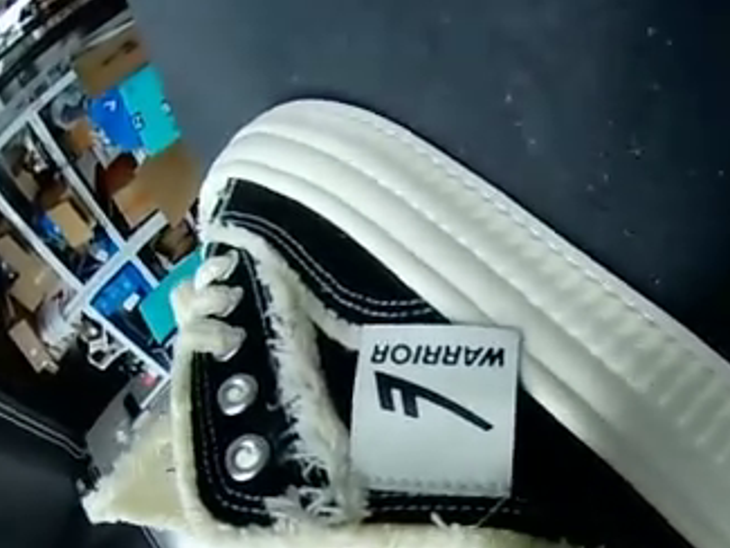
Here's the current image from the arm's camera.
- Quick one: depth of the spot at x=344, y=259, in inches?
- 4.9 inches
- Would you say the spot at x=618, y=313 is behind the spot at x=409, y=72, depth-wise, from the camera's view?
- no
- How far does the spot at x=396, y=351 sit from the spot at x=567, y=277, in inches?
- 1.6 inches
